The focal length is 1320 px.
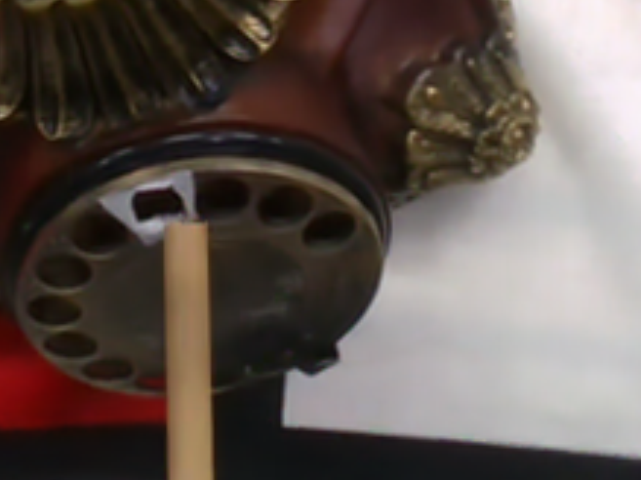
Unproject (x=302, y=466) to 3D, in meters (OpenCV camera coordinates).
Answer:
(-0.005, 0.065, 0.388)

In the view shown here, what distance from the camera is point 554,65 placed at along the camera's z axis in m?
0.37

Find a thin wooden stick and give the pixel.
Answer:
(188, 381)

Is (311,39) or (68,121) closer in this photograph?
(68,121)

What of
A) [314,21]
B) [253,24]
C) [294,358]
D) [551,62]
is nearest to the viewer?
[253,24]

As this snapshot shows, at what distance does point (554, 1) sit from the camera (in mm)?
368

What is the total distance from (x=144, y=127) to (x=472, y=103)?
0.10m

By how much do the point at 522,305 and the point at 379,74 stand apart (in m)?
0.10

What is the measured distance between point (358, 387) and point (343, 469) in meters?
0.02

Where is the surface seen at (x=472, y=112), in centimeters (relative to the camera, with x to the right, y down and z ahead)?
(3.7, -3.1, 32.7)

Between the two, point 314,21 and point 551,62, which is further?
point 551,62

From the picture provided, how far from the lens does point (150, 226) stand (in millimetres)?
273

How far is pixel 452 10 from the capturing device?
320 mm

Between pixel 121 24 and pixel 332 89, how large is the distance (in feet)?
0.23

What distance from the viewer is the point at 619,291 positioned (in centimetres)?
38.2

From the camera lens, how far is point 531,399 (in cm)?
38.6

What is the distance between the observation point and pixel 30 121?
0.883ft

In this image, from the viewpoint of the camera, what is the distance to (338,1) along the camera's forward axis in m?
0.30
